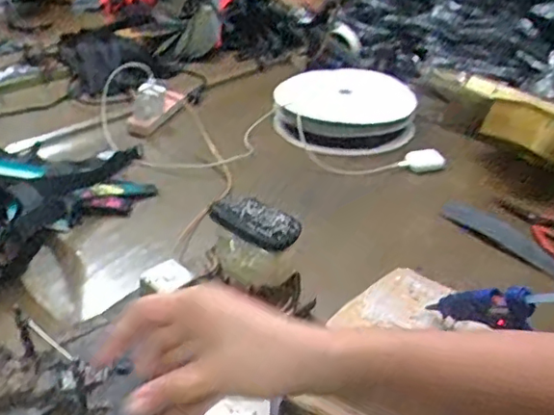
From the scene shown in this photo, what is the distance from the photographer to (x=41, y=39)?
1.304 m

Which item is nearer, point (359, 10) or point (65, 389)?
point (65, 389)

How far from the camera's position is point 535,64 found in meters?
1.030

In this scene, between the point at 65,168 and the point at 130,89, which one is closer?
the point at 65,168

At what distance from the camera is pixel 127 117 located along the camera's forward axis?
107.1cm

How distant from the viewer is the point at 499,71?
1094mm

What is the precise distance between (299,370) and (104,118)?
832mm

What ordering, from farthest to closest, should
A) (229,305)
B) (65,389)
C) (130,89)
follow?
(130,89) → (65,389) → (229,305)

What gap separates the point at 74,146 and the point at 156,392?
77.0cm

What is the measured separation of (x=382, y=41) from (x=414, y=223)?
417 millimetres

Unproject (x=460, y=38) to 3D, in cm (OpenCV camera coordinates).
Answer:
(34.5, -31.9, 114.4)

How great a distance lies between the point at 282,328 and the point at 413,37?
96.0cm

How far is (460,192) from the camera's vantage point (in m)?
0.956

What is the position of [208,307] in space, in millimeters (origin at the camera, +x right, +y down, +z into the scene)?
(-40, 58, 347)

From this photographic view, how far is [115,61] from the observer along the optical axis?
1281 mm

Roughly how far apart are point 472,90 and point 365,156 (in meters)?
0.211

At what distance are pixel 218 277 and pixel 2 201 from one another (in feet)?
1.051

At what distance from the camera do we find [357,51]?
3.959 feet

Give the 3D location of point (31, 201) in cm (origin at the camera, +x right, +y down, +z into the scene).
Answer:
(-28.7, -0.7, 70.0)

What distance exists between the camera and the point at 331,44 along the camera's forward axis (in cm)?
118.8

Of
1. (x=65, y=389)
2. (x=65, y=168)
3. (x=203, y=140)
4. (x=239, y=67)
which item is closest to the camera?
(x=65, y=389)

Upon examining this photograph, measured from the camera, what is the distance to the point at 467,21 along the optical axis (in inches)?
43.79
